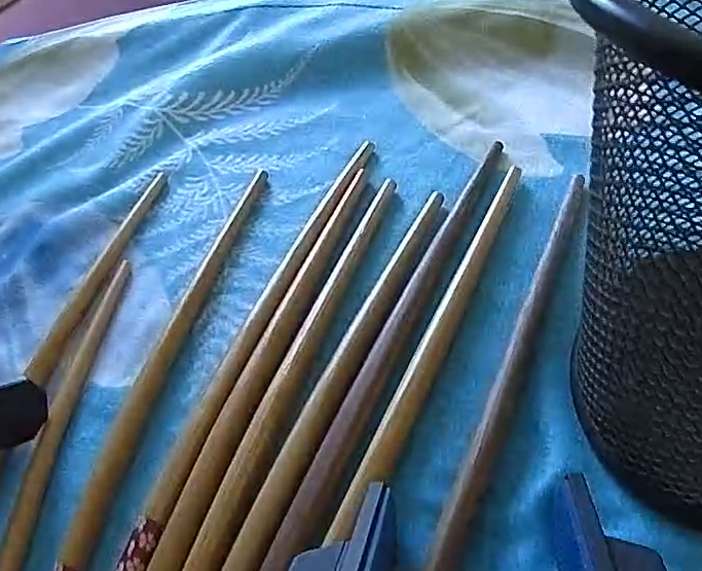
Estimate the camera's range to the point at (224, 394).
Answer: 6.2 in
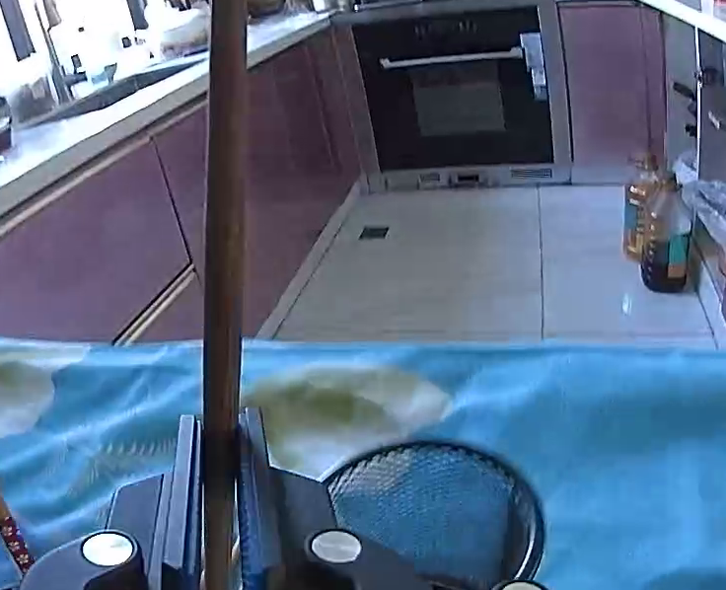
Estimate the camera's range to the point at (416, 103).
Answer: 94.9 in
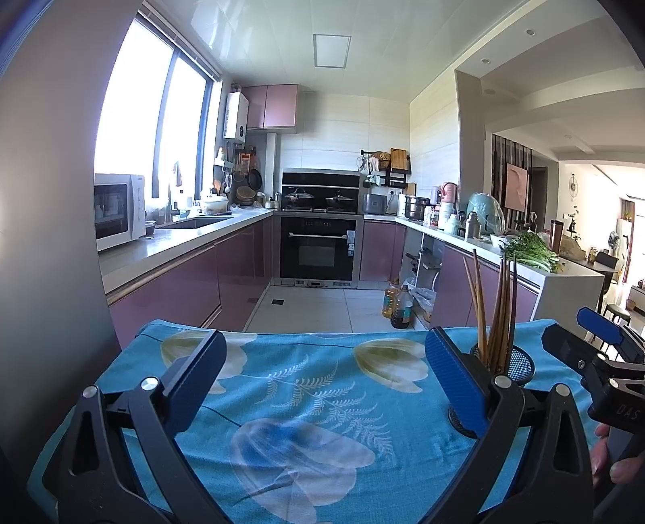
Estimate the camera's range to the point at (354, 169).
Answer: 113.9 in
